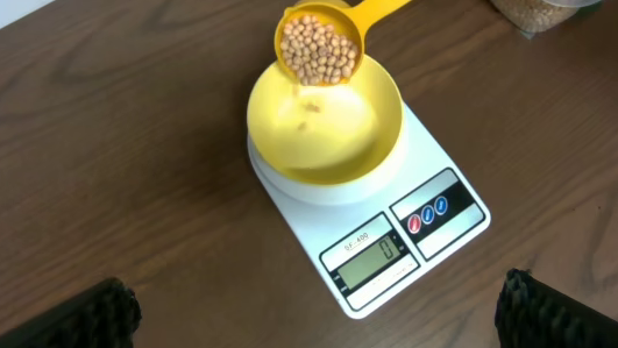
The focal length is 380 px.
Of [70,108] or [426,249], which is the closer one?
[426,249]

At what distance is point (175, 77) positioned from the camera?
0.403 meters

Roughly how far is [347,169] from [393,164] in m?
0.048

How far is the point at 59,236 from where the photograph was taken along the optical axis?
0.355 m

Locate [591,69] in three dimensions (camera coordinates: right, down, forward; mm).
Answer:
(297, -110, 383)

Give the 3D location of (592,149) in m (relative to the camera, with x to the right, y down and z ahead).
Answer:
(0.276, -0.024, 0.356)

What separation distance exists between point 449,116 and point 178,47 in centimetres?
29.9

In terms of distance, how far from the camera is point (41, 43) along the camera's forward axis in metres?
0.425

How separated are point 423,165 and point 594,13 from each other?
284 mm

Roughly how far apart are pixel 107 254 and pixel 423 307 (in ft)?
0.931

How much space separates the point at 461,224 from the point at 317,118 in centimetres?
15.4

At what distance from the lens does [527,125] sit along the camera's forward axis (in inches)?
14.44

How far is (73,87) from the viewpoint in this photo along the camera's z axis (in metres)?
0.405

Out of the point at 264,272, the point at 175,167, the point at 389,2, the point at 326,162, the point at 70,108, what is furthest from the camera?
the point at 70,108

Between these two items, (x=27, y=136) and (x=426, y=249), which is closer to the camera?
(x=426, y=249)

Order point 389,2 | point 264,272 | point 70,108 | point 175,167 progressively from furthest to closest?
point 70,108 > point 175,167 > point 264,272 > point 389,2

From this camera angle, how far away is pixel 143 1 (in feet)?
1.435

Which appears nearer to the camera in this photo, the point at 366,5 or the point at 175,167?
the point at 366,5

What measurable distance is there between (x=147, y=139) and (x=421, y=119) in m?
0.276

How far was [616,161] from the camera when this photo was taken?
351 mm

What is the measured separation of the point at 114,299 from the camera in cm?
9.0

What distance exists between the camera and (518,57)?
0.391m

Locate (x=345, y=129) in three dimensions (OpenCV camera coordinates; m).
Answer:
(0.031, -0.038, 0.322)
